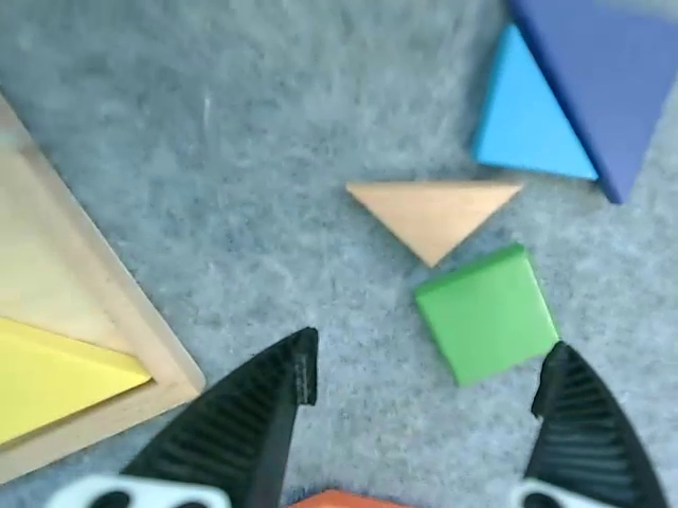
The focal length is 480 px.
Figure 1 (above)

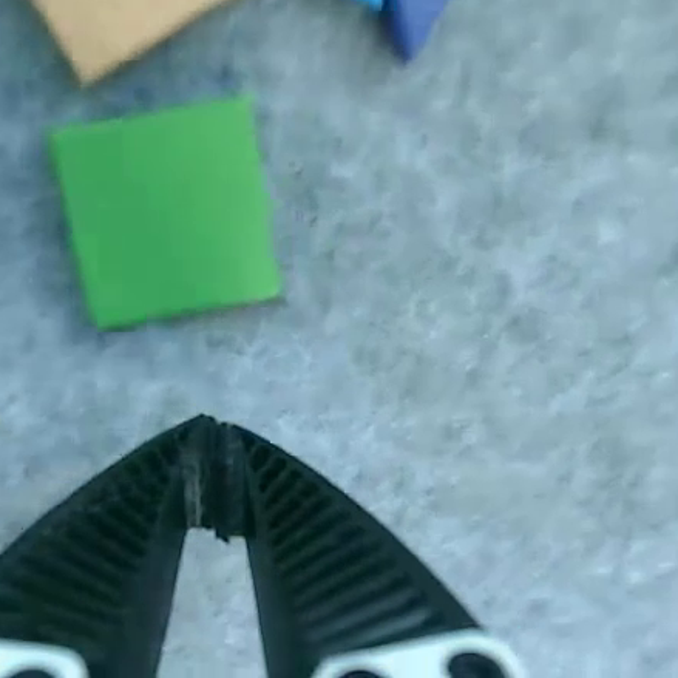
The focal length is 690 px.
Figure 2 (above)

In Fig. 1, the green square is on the right.
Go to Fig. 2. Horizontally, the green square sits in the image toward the left.
